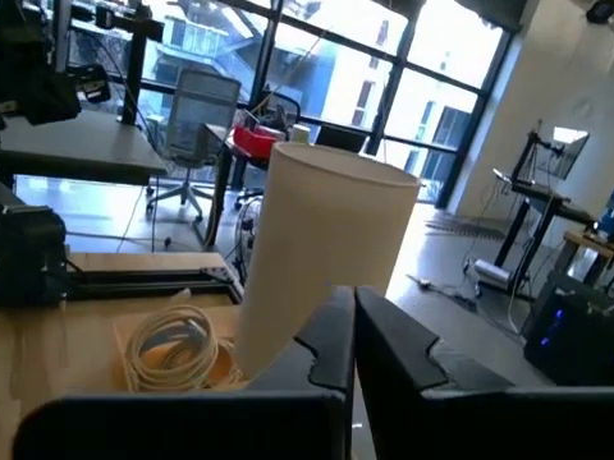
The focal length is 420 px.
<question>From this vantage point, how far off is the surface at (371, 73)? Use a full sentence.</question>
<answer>The camera sees the surface at (371, 73) at a depth of 4.35 m.</answer>
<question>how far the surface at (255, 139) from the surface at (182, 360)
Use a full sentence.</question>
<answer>The actual distance between the surface at (255, 139) and the surface at (182, 360) is close to 2.11 m.</answer>
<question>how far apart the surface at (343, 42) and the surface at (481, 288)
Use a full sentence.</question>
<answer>The 3D distance between the surface at (343, 42) and the surface at (481, 288) comes to 2.71 m.</answer>
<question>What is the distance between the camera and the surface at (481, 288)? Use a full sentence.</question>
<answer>The surface at (481, 288) lies at roughly 3.63 m from the camera.</answer>
